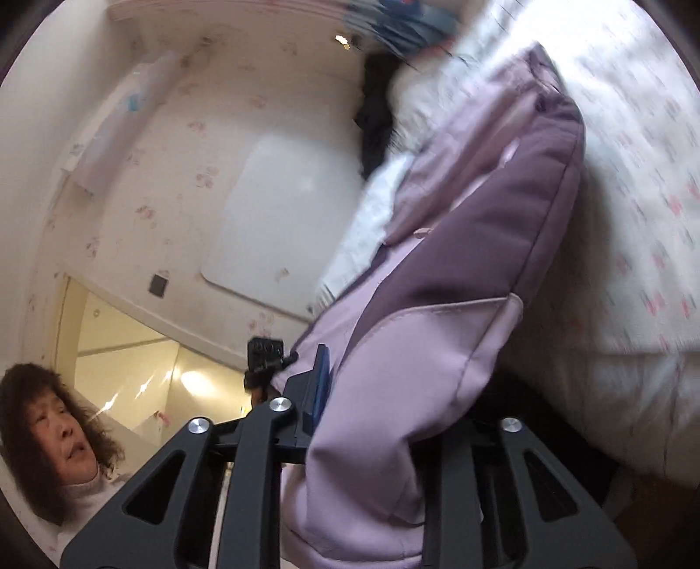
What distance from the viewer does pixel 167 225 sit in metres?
0.981

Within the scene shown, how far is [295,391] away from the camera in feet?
0.308

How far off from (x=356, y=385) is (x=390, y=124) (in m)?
1.145

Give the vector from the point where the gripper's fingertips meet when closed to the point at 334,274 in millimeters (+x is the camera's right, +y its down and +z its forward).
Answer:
(-43, -73, 684)

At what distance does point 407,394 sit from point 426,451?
0.020m

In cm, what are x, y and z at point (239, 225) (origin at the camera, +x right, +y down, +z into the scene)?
(-46.1, -25.9, 105.0)

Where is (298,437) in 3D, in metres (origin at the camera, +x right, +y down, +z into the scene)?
(-0.015, 0.044, 0.069)

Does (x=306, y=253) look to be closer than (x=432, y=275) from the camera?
No

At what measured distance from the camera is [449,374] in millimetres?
62

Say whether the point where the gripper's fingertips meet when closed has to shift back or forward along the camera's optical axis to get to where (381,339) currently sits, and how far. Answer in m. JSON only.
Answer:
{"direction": "back", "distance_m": 0.053}

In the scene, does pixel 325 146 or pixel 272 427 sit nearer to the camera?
pixel 272 427

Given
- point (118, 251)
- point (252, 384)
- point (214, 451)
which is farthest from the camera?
point (118, 251)

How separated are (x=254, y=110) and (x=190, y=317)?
1.053 meters

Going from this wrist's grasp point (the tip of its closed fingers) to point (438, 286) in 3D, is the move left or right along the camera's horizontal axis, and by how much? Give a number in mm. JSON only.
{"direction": "right", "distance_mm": 25}

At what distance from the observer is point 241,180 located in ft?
3.491

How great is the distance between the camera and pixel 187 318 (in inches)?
38.65

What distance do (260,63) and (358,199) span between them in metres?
1.097

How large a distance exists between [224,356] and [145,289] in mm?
479

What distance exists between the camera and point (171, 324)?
96.3 centimetres

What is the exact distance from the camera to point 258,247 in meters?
1.059

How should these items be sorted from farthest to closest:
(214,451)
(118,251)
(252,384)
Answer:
1. (118,251)
2. (252,384)
3. (214,451)

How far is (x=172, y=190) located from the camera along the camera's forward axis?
994mm

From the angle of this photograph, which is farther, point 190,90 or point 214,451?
point 190,90

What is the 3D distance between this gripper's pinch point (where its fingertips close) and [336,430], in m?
0.068

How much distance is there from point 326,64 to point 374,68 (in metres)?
0.374

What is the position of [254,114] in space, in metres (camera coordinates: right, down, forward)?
(-0.472, -0.868, 1.096)

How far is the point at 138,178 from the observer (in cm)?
94.8
